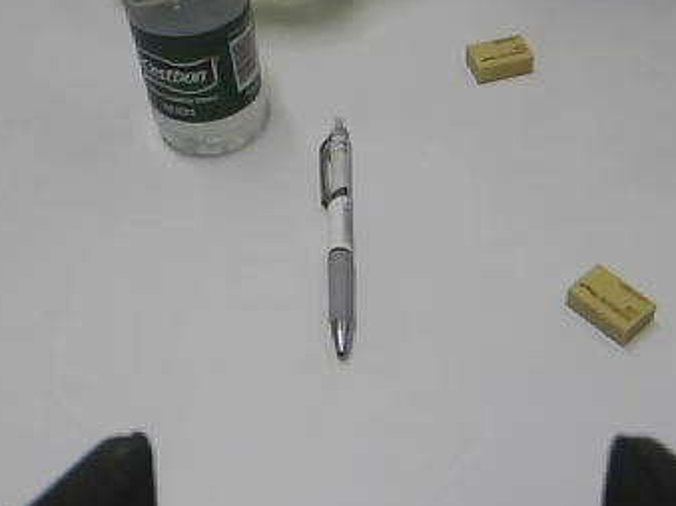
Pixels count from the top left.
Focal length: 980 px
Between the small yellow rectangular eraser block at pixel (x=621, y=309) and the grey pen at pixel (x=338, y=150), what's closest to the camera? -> The small yellow rectangular eraser block
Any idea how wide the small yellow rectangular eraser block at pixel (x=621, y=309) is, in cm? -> About 2.4 cm
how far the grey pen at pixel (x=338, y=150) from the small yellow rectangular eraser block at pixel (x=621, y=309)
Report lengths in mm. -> About 162 mm
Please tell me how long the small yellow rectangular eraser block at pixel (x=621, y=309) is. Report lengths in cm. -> About 3.4 cm
